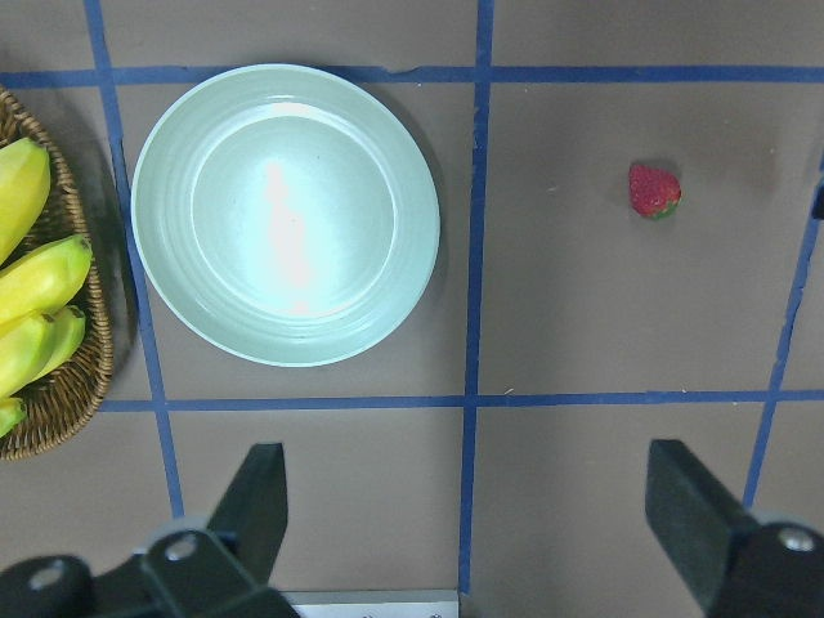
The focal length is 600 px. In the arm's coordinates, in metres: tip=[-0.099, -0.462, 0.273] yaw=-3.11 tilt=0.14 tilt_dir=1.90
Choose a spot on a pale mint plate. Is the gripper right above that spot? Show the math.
Pale mint plate: at (287, 222)
Where the gripper would land: (430, 235)
Gap right in the picture ≈ -0.097 m
Gap up in the picture ≈ 0.010 m
Picture right, in the arm's axes = (cos(yaw), sin(yaw)) = (cos(-3.11), sin(-3.11)) = (-1.000, -0.032)
Picture up, in the arm's axes = (-sin(yaw), cos(yaw)) = (0.032, -1.000)
Move = gap right × picture right + gap up × picture up = -0.097 × (-1.000, -0.032) + 0.010 × (0.032, -1.000) = (0.097, -0.007) m
Target = tip + move = (-0.099, -0.462) + (0.097, -0.007) = (-0.002, -0.469) m
Length of the move = √(0.097² + (-0.007)²) = 0.097 m
Lined up (within 0.02 m)? 0.097 ≥ 0.02, so no
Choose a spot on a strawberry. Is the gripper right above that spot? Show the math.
Strawberry: at (653, 187)
Where the gripper would land: (430, 235)
Gap right in the picture ≈ 0.143 m
Gap up in the picture ≈ 0.030 m
Picture right, in the arm's axes = (cos(yaw), sin(yaw)) = (cos(-3.11), sin(-3.11)) = (-1.000, -0.032)
Picture up, in the arm's axes = (-sin(yaw), cos(yaw)) = (0.032, -1.000)
Move = gap right × picture right + gap up × picture up = 0.143 × (-1.000, -0.032) + 0.030 × (0.032, -1.000) = (-0.142, -0.035) m
Target = tip + move = (-0.099, -0.462) + (-0.142, -0.035) = (-0.241, -0.497) m
Length of the move = √((-0.142)² + (-0.035)²) = 0.146 m
Lined up (within 0.02 m)? 0.146 ≥ 0.02, so no
